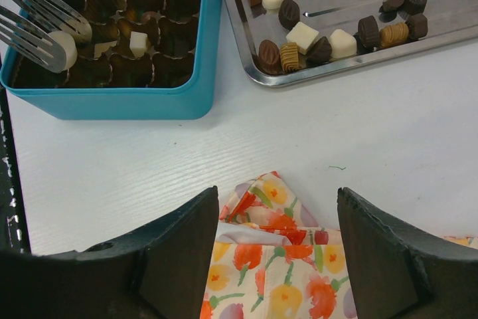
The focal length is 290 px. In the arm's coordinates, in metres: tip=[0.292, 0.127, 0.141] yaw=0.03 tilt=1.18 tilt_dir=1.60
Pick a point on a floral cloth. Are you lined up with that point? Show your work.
Floral cloth: at (270, 282)
Going straight down, the gripper lands at: (277, 217)
Offset right in the picture ≈ -0.007 m
Offset up in the picture ≈ -0.055 m
Picture right, in the arm's axes = (cos(yaw), sin(yaw)) = (cos(0.03), sin(0.03)) = (1.000, 0.030)
Picture up, in the arm's axes = (-sin(yaw), cos(yaw)) = (-0.030, 1.000)
Move = offset right × picture right + offset up × picture up = -0.007 × (1.000, 0.030) + (-0.055) × (-0.030, 1.000) = (-0.005, -0.055) m
New position = tip + move = (0.292, 0.127) + (-0.005, -0.055) = (0.287, 0.072) m
Distance to move = √((-0.005)² + (-0.055)²) = 0.055 m
Lined up (within 0.02 m)? 0.055 ≥ 0.02, so no
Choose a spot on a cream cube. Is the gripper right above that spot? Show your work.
Cream cube: at (303, 34)
Going straight down, the gripper lands at: (277, 217)
Offset right in the picture ≈ 0.028 m
Offset up in the picture ≈ 0.197 m
Picture right, in the arm's axes = (cos(yaw), sin(yaw)) = (cos(0.03), sin(0.03)) = (1.000, 0.030)
Picture up, in the arm's axes = (-sin(yaw), cos(yaw)) = (-0.030, 1.000)
Move = offset right × picture right + offset up × picture up = 0.028 × (1.000, 0.030) + 0.197 × (-0.030, 1.000) = (0.022, 0.198) m
New position = tip + move = (0.292, 0.127) + (0.022, 0.198) = (0.314, 0.325) m
Distance to move = √(0.022² + 0.198²) = 0.199 m
Lined up (within 0.02 m)? 0.199 ≥ 0.02, so no
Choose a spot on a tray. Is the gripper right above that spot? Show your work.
Tray: at (462, 19)
Going straight down, the gripper lands at: (277, 217)
Offset right in the picture ≈ 0.219 m
Offset up in the picture ≈ 0.232 m
Picture right, in the arm's axes = (cos(yaw), sin(yaw)) = (cos(0.03), sin(0.03)) = (1.000, 0.030)
Picture up, in the arm's axes = (-sin(yaw), cos(yaw)) = (-0.030, 1.000)
Move = offset right × picture right + offset up × picture up = 0.219 × (1.000, 0.030) + 0.232 × (-0.030, 1.000) = (0.212, 0.239) m
New position = tip + move = (0.292, 0.127) + (0.212, 0.239) = (0.504, 0.366) m
Distance to move = √(0.212² + 0.239²) = 0.319 m
Lined up (within 0.02 m)? 0.319 ≥ 0.02, so no
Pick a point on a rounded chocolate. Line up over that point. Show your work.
Rounded chocolate: at (288, 14)
Going straight down, the gripper lands at: (277, 217)
Offset right in the picture ≈ 0.012 m
Offset up in the picture ≈ 0.230 m
Picture right, in the arm's axes = (cos(yaw), sin(yaw)) = (cos(0.03), sin(0.03)) = (1.000, 0.030)
Picture up, in the arm's axes = (-sin(yaw), cos(yaw)) = (-0.030, 1.000)
Move = offset right × picture right + offset up × picture up = 0.012 × (1.000, 0.030) + 0.230 × (-0.030, 1.000) = (0.005, 0.230) m
New position = tip + move = (0.292, 0.127) + (0.005, 0.230) = (0.297, 0.357) m
Distance to move = √(0.005² + 0.230²) = 0.230 m
Already lined up (within 0.02 m)? 0.230 ≥ 0.02, so no
